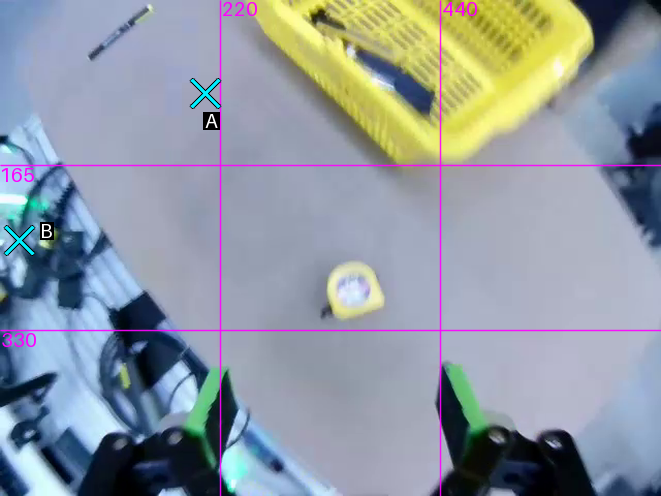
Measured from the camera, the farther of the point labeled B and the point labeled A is the point labeled B.
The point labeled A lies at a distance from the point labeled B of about 49 cm.
